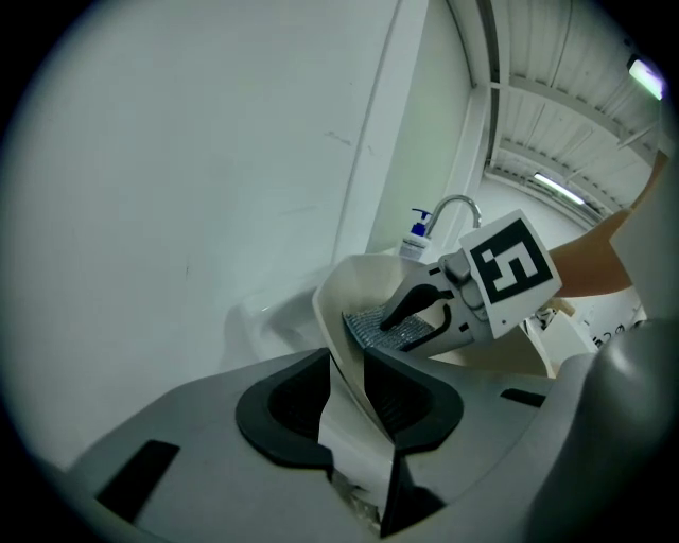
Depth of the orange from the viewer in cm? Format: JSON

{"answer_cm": null}

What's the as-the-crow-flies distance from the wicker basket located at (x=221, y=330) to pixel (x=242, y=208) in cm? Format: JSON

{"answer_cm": null}

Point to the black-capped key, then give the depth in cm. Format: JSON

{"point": null, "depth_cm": null}

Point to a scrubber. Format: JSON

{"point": [386, 330]}

